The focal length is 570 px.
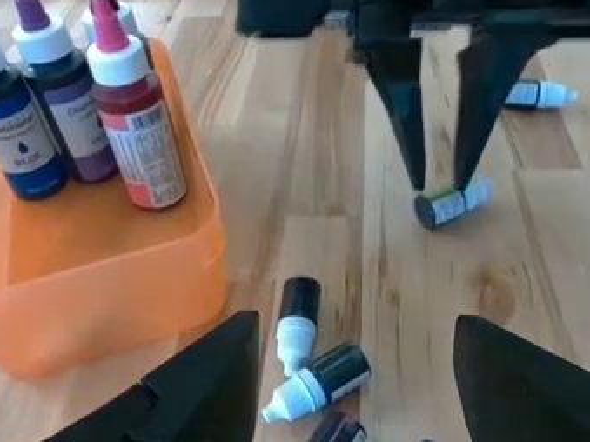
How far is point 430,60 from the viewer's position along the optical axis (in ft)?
1.481

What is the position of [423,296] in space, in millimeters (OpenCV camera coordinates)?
(65, 38, 282)

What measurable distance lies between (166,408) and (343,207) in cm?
27.3

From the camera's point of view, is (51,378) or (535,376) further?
(51,378)

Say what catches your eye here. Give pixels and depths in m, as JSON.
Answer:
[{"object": "green-banded bottle", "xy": [453, 204], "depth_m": 0.309}]

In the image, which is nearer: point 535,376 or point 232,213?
point 535,376

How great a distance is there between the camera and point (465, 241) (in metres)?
0.306

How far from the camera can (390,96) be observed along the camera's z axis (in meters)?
0.264

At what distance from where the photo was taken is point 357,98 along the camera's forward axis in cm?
41.7

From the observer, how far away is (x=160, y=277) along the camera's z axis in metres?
0.237

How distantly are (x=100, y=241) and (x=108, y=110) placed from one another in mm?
77

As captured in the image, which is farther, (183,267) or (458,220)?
(458,220)

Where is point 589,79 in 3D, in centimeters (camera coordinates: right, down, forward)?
(22.0, -10.6, 41.6)

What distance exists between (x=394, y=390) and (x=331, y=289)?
0.064 metres

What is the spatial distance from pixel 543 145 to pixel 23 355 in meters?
0.323

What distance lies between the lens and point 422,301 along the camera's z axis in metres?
0.279

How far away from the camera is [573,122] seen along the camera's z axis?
0.377 metres

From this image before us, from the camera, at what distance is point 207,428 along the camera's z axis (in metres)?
0.068
